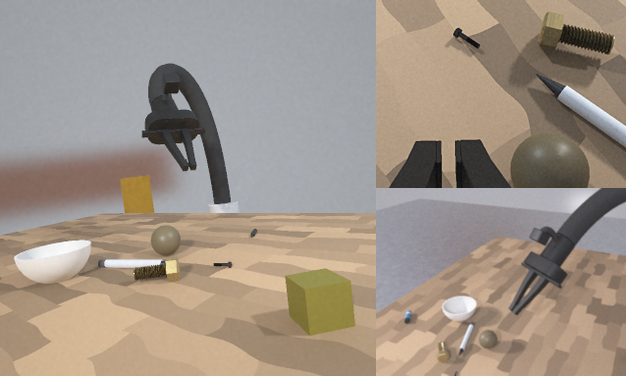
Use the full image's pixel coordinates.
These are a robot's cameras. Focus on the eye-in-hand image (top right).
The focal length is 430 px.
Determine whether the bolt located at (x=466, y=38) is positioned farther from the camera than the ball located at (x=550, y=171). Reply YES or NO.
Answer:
YES
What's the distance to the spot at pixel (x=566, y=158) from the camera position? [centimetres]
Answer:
25.3 cm or so.
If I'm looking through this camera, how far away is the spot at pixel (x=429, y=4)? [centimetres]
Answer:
It's about 35.3 cm away.
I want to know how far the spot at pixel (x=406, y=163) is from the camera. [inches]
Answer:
It's 5.3 in away.
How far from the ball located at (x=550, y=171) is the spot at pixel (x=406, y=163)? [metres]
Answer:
0.128 m or so.
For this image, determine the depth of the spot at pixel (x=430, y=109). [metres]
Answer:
Approximately 0.307 m.
